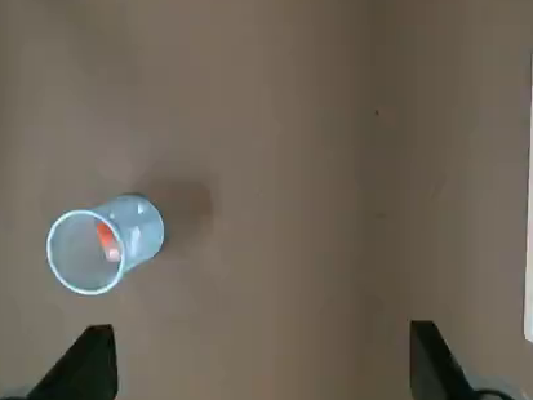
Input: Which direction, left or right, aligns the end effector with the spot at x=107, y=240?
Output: left
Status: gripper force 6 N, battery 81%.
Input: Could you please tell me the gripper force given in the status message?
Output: The gripper force is 6 N.
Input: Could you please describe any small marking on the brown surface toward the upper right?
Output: A small dark speck.
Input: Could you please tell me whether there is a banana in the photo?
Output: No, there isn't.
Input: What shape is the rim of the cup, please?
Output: The rim of the cup is round.
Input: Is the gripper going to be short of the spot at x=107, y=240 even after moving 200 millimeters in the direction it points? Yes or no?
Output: yes
